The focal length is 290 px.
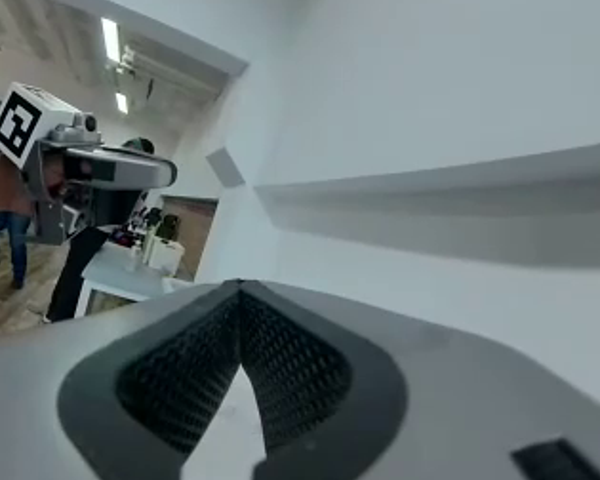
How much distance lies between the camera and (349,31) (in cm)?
79.5

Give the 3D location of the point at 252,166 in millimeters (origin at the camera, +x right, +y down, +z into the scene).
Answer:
(-198, -306, 1184)

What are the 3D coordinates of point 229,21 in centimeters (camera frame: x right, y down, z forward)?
(-31.7, -106.1, 111.4)

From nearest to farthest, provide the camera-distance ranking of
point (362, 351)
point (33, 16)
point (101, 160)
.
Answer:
point (362, 351) < point (101, 160) < point (33, 16)

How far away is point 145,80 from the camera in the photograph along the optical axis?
9.307 ft

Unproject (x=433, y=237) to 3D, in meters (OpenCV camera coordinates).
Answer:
(0.284, 0.003, 0.624)

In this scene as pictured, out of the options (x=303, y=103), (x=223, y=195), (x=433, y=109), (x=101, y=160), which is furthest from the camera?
(x=223, y=195)

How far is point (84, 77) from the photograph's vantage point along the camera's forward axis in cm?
363.0

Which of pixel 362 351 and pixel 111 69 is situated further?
pixel 111 69

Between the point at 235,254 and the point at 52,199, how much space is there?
3.213 feet

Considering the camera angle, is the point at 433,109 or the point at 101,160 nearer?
the point at 101,160

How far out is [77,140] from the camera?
22.4 centimetres

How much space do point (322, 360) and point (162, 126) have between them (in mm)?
6072

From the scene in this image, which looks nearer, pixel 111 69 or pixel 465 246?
pixel 465 246

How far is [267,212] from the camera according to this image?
1243 mm

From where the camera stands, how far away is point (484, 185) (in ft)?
1.725

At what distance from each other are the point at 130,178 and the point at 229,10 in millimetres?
1397

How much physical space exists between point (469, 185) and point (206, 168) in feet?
6.937

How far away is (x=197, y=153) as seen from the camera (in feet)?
9.578

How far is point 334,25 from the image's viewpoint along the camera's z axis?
35.00 inches

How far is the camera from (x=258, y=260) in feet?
4.080

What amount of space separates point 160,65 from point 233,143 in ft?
7.356

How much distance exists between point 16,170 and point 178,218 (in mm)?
3738
